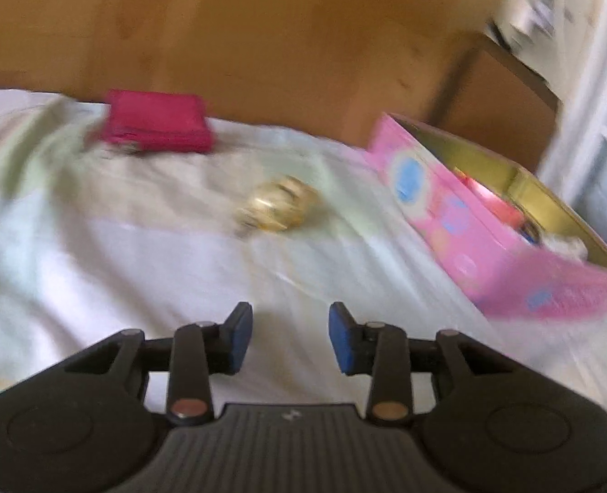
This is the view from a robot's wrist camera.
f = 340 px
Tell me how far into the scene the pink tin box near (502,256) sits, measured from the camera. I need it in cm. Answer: Roughly 22.0 cm
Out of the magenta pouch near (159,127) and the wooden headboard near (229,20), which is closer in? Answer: The magenta pouch
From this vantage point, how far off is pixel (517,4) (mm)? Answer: Roughly 365 mm
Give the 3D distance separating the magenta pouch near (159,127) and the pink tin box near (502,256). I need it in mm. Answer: Roughly 299 mm
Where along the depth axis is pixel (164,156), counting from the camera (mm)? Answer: Roughly 263 mm
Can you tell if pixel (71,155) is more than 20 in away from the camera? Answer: No
